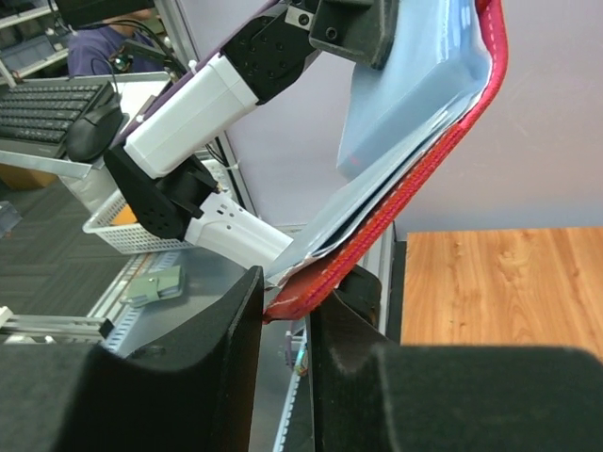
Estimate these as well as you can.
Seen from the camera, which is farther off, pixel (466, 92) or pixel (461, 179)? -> Pixel (461, 179) is more distant.
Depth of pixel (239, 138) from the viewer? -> 30.4 in.
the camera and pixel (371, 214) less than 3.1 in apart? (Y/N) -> N
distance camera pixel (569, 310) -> Maybe 22.4 in.
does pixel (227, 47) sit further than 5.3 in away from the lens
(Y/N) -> Y
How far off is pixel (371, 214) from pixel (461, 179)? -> Just about 26.6 in.
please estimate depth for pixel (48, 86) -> Maybe 26.8 in.
